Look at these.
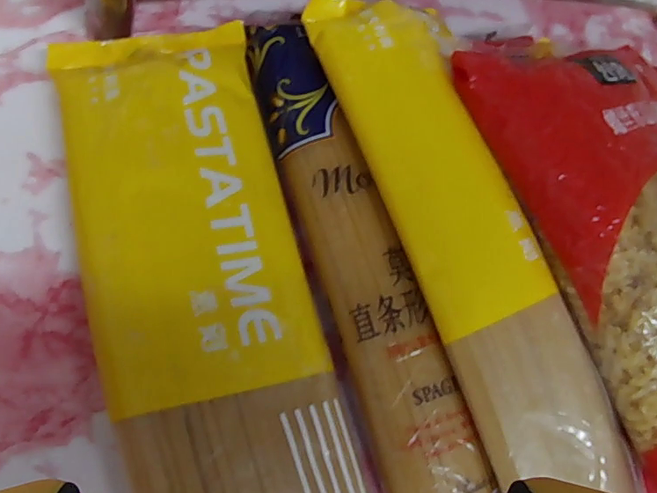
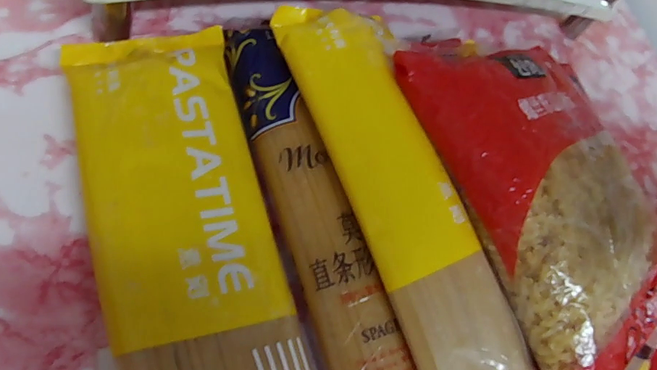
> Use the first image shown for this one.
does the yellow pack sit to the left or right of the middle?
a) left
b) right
a
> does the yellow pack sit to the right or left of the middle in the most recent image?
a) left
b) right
a
